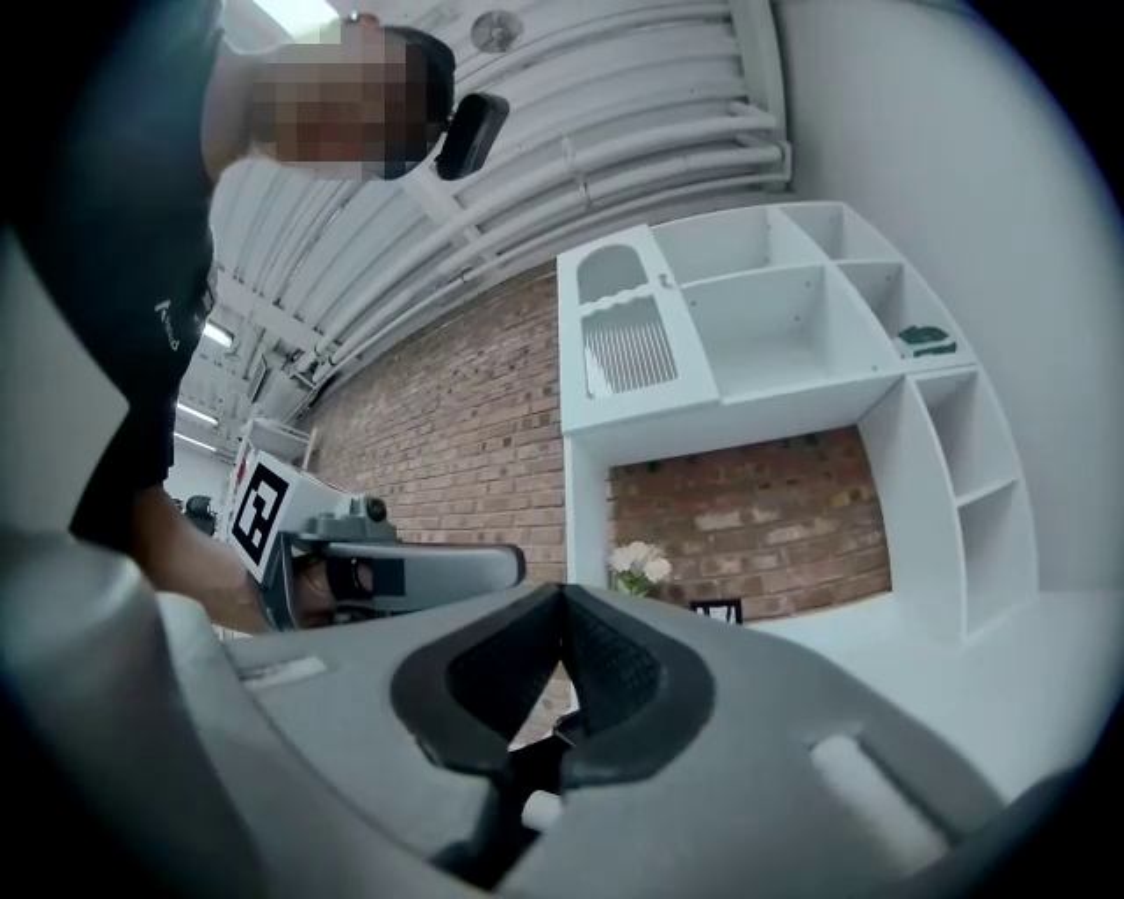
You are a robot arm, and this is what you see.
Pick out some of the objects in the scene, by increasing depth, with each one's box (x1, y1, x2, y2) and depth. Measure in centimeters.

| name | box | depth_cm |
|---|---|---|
| black framed sign | [690, 601, 743, 625] | 46.8 |
| white flower | [643, 557, 671, 585] | 53.3 |
| white flower | [609, 543, 643, 574] | 56.4 |
| white flower | [629, 541, 655, 576] | 57.8 |

